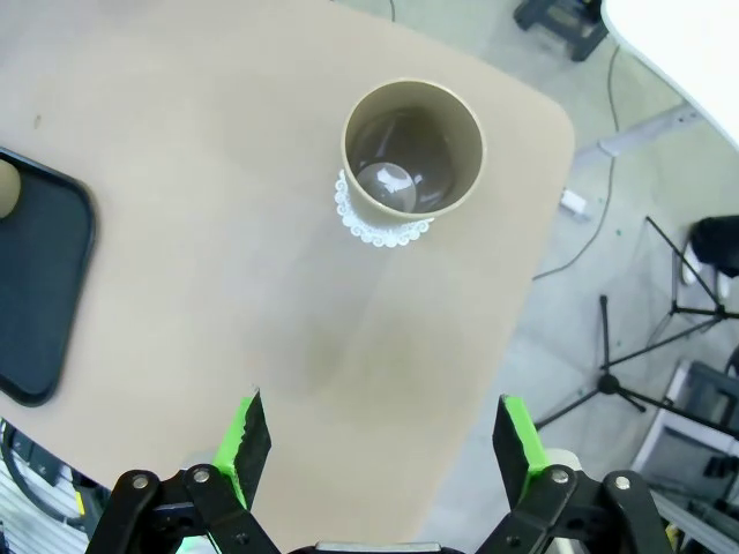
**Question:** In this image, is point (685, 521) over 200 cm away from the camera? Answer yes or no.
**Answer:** No.

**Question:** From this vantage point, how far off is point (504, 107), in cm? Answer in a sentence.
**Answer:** Point (504, 107) is at a depth of 40.0 cm.

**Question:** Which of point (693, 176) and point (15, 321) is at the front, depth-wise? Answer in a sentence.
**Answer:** In this photo, of point (693, 176) and point (15, 321), the one closer to the camera is point (15, 321).

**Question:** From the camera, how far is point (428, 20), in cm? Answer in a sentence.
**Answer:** Point (428, 20) lies at roughly 127.2 cm from the camera.

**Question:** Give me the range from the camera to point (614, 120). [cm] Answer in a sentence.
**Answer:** Measured from the camera, point (614, 120) is 135.1 cm away.

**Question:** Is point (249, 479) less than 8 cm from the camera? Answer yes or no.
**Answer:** No.

